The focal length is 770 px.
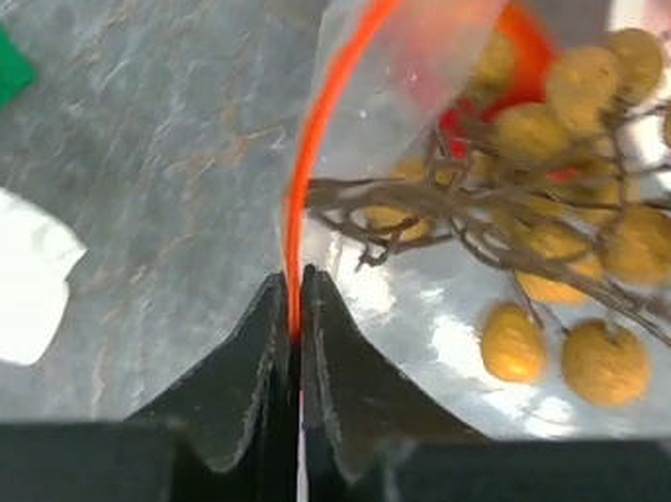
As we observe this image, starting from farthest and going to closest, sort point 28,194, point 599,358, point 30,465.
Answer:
1. point 28,194
2. point 599,358
3. point 30,465

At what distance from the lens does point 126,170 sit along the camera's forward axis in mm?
374

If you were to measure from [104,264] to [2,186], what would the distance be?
0.065 m

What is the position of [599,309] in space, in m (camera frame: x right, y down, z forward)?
(0.070, 0.015, 0.209)

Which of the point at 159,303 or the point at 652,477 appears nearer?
the point at 652,477

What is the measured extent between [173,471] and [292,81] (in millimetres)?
334

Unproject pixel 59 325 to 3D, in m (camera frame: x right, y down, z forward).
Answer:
(-0.144, 0.038, 0.399)

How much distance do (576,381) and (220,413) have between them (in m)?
0.149

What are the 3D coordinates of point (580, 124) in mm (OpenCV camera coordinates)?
(63, -33, 197)

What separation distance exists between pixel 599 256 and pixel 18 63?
28.6 cm

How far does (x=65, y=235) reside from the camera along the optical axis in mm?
382

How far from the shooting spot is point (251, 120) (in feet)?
1.193

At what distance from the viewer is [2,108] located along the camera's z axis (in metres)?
0.370

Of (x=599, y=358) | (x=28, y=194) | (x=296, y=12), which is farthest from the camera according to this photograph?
(x=28, y=194)

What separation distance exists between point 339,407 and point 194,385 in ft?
0.059

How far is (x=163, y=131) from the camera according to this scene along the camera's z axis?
368mm

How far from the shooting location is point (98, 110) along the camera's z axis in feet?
1.206

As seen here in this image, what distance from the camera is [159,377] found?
402 mm

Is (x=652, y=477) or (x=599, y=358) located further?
(x=599, y=358)

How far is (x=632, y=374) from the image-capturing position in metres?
0.201

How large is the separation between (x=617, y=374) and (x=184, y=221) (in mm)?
236

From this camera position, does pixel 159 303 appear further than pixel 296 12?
Yes

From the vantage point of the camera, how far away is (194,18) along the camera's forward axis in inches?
13.89
